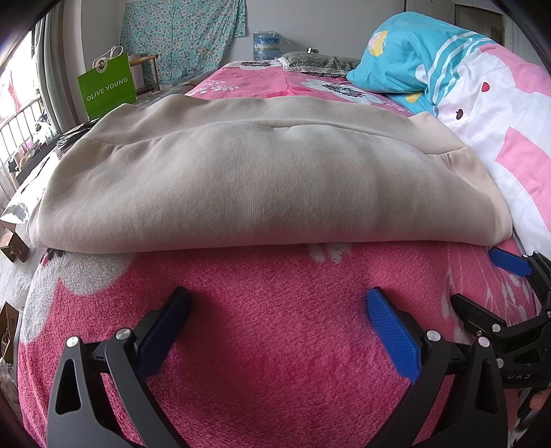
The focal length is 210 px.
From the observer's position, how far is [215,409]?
66 millimetres

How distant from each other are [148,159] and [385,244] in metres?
0.17

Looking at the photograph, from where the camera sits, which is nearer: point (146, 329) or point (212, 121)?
point (146, 329)

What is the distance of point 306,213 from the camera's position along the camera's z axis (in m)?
0.10

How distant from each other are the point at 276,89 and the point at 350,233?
1.359ft

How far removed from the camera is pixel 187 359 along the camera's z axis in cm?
8.0

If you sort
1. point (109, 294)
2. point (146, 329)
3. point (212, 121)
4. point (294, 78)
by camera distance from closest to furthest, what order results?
point (146, 329)
point (109, 294)
point (212, 121)
point (294, 78)

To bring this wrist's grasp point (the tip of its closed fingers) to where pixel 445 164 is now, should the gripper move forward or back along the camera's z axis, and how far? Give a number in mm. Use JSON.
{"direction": "forward", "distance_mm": 48}

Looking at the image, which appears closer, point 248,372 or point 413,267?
point 248,372

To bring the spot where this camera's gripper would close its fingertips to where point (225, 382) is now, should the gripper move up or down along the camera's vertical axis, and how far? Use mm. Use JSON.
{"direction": "down", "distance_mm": 32}

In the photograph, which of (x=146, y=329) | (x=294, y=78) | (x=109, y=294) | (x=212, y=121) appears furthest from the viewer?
(x=294, y=78)

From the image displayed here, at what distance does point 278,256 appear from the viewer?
4.54 inches

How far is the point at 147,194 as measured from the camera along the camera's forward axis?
0.302 ft

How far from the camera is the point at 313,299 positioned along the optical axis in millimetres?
101

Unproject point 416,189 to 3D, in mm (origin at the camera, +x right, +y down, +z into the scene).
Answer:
(80, -24, 102)

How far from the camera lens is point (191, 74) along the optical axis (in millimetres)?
1518

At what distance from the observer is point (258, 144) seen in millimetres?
104

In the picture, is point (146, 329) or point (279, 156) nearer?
point (146, 329)

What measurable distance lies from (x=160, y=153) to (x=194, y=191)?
0.211 ft

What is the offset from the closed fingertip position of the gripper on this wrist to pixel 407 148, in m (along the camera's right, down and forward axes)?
(0.106, -0.101, 0.008)

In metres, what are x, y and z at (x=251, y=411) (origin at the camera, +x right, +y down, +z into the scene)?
(-0.011, 0.077, 0.066)

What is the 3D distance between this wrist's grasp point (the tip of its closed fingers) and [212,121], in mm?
159

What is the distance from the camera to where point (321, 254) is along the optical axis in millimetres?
117

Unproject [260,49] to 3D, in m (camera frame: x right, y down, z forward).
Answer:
(-0.144, -1.544, 1.302)

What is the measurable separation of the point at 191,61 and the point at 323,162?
224.9cm

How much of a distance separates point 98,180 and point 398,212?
0.674 ft

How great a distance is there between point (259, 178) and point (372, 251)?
78 millimetres
